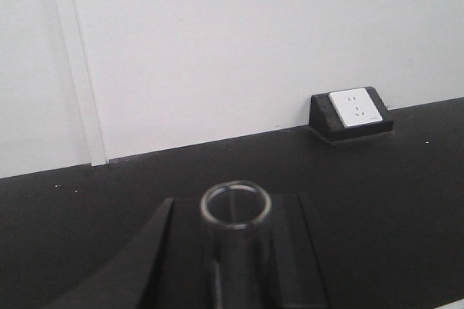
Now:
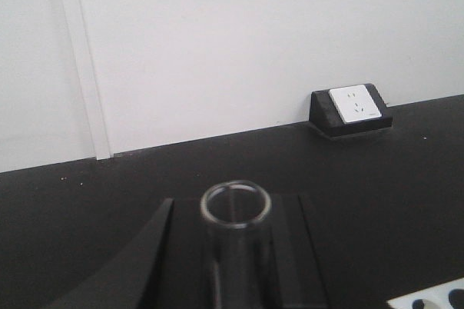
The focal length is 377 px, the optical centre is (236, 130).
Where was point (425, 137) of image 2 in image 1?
[427, 142]
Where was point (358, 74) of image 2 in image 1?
[358, 78]
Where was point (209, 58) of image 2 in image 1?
[207, 62]
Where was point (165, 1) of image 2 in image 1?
[162, 3]
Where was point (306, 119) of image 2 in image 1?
[306, 123]
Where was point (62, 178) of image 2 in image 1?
[56, 185]
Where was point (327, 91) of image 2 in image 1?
[327, 94]
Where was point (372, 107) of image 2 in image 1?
[372, 111]
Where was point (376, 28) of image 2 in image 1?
[376, 30]
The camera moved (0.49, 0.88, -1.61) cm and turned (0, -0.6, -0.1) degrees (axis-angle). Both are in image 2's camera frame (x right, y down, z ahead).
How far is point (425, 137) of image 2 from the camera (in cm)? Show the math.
Same point in image 1: (427, 142)
Lens distortion: small
With the camera's turn undone = (427, 142) rotated by (0, 0.6, 0.1) degrees = (432, 142)
Parallax in x = 432 − 425 = 7 px, too small to triangulate
Depth by eye ≈ 76.4 cm
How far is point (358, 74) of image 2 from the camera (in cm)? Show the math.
Same point in image 1: (358, 78)
Lens distortion: small
With the camera's turn undone = (358, 78) rotated by (0, 0.6, 0.1) degrees = (362, 78)
Parallax in x = 362 − 358 = 4 px, too small to triangulate
Depth by eye ≈ 83.4 cm
